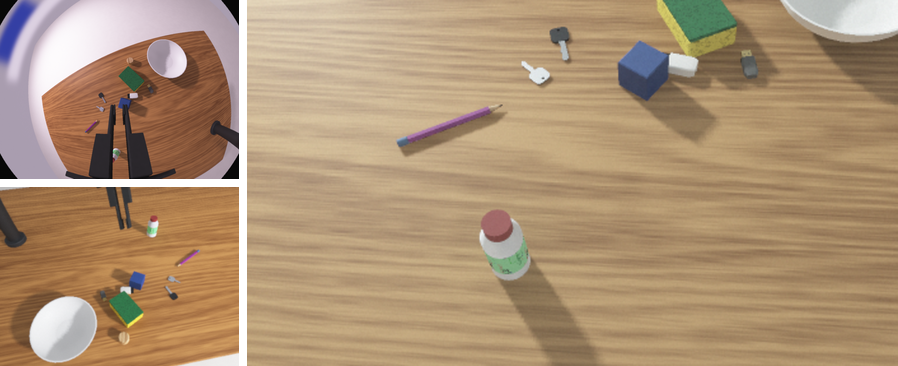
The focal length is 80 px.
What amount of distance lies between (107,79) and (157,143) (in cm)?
41.7

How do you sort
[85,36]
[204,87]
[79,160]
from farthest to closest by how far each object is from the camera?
[85,36]
[79,160]
[204,87]

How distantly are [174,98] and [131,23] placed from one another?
1432 mm

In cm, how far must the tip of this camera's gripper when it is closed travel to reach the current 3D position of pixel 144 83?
27.9

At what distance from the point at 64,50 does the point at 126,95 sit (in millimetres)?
1967

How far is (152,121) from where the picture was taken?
13.90 inches

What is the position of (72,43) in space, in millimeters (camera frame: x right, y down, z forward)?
(-1048, -1018, 1469)

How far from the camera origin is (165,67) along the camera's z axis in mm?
350

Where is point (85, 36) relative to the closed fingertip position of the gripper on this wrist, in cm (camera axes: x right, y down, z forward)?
(-69.5, -110.4, 124.3)

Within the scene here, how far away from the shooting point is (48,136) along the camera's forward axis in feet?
5.198

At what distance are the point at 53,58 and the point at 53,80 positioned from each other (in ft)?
2.149

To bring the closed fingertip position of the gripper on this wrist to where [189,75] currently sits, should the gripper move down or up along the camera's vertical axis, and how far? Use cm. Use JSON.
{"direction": "up", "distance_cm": 10.1}

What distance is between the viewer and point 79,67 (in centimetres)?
132.4

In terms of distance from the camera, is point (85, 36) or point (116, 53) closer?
point (116, 53)

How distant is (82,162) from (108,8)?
263.3 cm

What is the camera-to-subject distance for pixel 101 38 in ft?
4.106

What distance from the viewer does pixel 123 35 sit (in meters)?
1.143

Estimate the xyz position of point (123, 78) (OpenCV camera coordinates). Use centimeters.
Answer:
(1.5, -4.9, 37.0)

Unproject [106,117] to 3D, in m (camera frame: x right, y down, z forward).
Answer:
(-0.068, 0.147, 0.416)

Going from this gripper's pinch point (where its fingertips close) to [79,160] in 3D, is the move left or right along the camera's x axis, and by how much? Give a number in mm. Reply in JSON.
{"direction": "left", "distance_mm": 319}

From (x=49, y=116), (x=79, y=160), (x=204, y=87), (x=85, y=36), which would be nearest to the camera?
(x=204, y=87)

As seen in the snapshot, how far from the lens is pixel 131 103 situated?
38.8 centimetres

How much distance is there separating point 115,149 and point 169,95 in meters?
0.390

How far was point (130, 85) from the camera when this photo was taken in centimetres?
35.8

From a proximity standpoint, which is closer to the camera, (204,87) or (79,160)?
(204,87)

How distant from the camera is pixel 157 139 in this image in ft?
1.107
